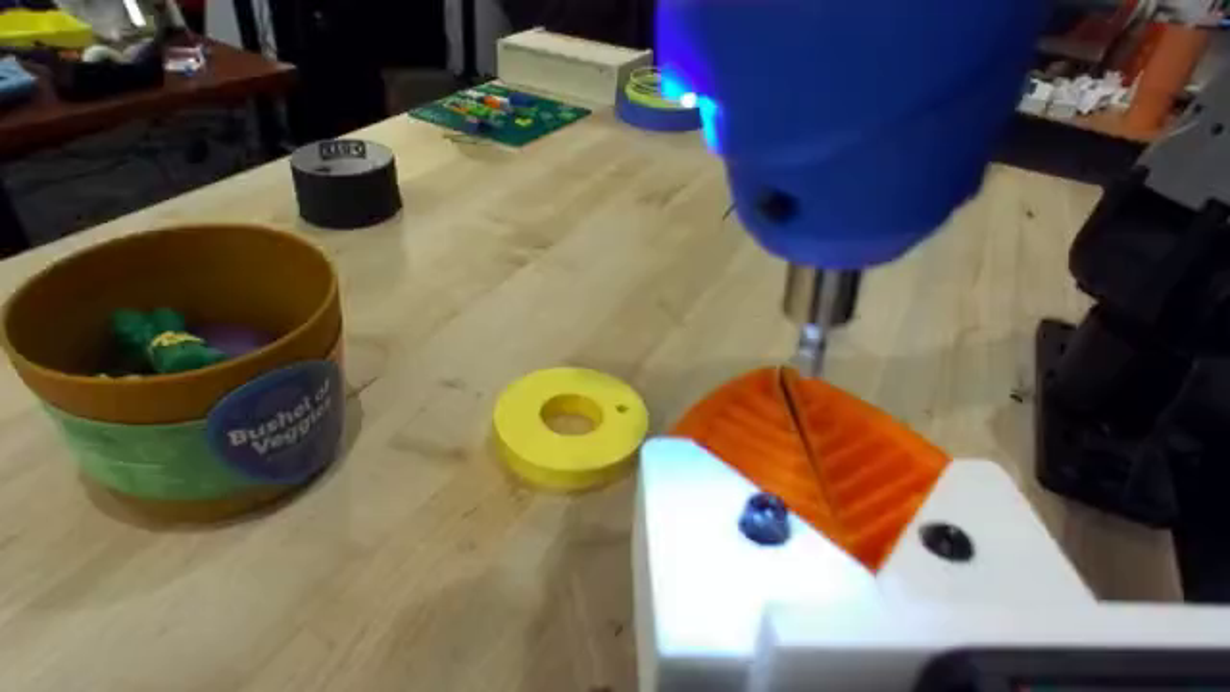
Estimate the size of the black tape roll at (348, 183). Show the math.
Actual size: about 8.1 cm
Edges: (295, 190), (396, 177)
Size in pixels = sqrt((396 - 295)^2 + (190 - 177)^2) = 102 px
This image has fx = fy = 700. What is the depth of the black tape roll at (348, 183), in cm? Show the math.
Depth = focal length * actual size / size in pixels = 700 * 8.1 / 102 = 55.6 cm
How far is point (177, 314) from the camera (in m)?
0.369
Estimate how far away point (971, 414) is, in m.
0.454
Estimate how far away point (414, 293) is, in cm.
51.9
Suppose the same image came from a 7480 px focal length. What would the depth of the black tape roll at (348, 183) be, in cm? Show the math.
Depth = focal length * actual size / size in pixels = 7480 * 8.1 / 102 = 594.0 cm
